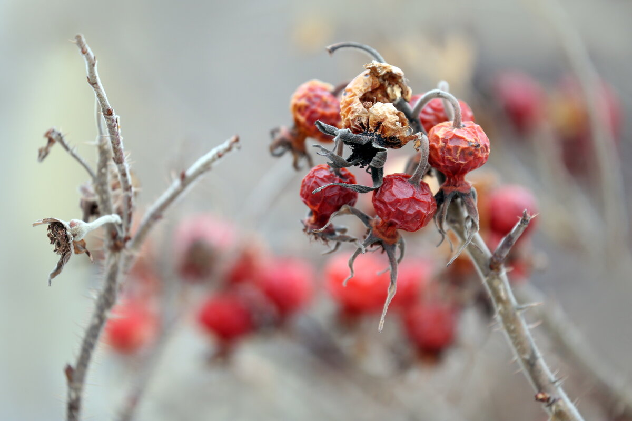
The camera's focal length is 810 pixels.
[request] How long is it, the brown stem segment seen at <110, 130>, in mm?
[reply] 41 mm
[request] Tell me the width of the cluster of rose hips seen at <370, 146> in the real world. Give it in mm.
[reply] 39 mm
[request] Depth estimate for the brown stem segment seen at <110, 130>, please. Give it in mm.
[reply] 160 mm
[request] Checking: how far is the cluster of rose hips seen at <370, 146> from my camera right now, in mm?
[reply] 156 mm
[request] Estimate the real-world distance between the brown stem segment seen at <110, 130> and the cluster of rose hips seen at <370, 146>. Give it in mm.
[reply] 52 mm
